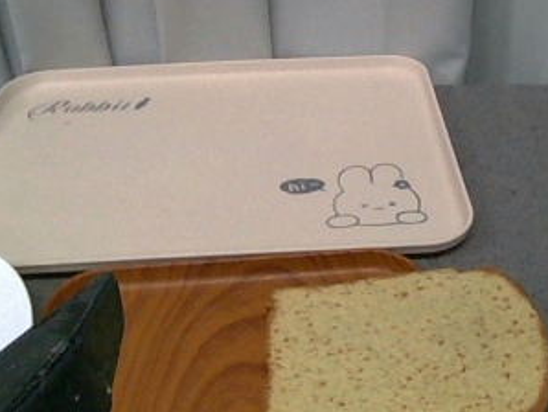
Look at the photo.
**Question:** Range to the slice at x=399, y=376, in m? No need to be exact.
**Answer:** about 0.36 metres

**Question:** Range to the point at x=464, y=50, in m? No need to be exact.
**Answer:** about 0.65 metres

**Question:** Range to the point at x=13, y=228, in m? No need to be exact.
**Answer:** about 0.53 metres

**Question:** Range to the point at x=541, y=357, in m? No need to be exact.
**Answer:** about 0.35 metres

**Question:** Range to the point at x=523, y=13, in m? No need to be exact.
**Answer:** about 0.62 metres

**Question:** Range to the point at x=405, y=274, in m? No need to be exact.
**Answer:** about 0.41 metres

